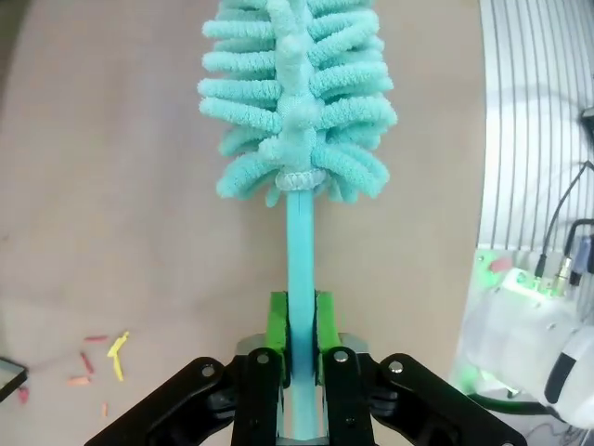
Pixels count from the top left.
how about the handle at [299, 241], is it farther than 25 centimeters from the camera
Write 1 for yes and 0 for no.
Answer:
0
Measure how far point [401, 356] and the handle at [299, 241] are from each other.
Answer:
5.5 centimeters
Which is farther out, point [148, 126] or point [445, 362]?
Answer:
point [445, 362]
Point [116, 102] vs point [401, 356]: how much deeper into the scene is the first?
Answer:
12.7 centimeters
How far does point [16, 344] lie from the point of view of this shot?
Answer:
23.5 centimeters
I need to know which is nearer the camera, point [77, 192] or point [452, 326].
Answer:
point [77, 192]
